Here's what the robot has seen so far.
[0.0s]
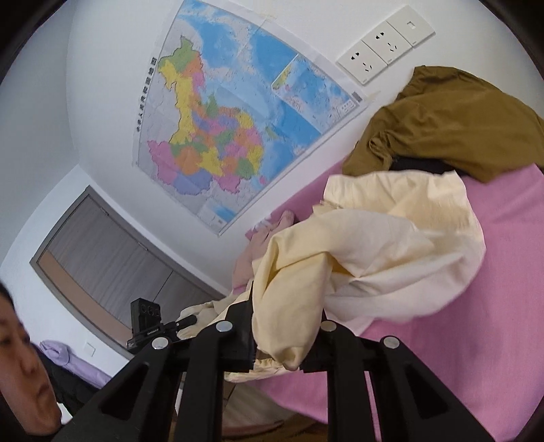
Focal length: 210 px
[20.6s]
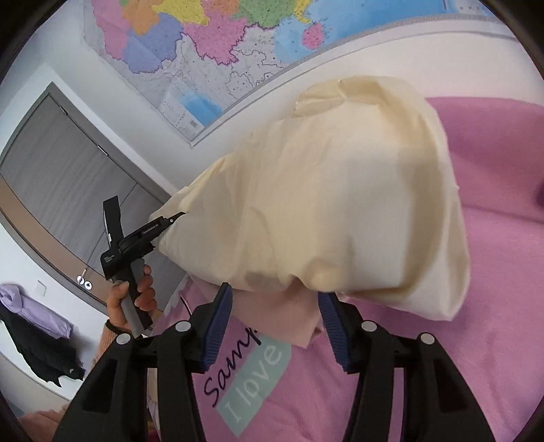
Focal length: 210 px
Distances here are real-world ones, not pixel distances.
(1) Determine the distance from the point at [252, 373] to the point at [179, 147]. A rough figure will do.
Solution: Around 0.68 m
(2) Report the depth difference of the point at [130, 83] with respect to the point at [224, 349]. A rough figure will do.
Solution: Around 0.16 m
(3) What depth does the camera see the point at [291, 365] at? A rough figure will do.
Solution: Around 0.16 m
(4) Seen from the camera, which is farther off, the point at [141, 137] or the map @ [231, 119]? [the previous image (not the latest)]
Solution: The point at [141, 137]
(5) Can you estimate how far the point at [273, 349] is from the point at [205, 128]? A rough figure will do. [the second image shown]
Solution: Around 0.47 m
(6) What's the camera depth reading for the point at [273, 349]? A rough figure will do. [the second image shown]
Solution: Around 0.18 m
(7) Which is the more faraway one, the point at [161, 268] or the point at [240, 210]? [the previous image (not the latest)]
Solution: The point at [161, 268]
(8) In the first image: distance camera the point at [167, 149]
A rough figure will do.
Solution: Around 0.75 m
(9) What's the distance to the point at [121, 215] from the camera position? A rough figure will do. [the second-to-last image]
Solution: Around 1.43 m
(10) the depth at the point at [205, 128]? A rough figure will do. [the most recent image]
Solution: Around 0.44 m
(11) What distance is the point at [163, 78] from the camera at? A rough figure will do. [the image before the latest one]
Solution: Around 0.49 m
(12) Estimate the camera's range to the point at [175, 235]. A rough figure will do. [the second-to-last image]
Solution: Around 1.34 m
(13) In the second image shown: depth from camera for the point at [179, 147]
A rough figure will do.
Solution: Around 0.61 m
